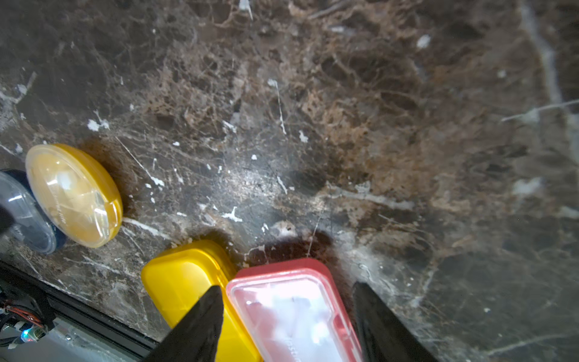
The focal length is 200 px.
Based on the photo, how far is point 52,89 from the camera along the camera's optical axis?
0.14 meters

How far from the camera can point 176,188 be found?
0.446 ft

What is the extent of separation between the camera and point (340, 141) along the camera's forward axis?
3.77 inches

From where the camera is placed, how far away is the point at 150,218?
155mm

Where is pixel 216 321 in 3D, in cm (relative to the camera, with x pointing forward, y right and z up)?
(8.8, -3.1, -5.8)

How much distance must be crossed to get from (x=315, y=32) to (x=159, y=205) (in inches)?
5.64

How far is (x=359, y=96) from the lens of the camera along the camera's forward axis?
0.09m

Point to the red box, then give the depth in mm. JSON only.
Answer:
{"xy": [288, 313], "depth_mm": 119}

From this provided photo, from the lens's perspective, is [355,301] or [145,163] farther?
[145,163]

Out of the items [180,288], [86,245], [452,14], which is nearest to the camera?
[452,14]

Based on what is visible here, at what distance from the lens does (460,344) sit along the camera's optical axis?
0.377ft

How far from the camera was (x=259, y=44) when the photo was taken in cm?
9.1

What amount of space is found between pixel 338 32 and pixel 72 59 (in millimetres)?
158

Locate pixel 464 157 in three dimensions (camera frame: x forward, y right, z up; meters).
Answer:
(0.084, 0.073, 0.009)

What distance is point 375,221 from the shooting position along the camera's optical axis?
104 millimetres

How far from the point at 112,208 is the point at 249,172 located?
0.349 ft

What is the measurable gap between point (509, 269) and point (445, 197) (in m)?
0.04

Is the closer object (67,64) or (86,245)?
(67,64)
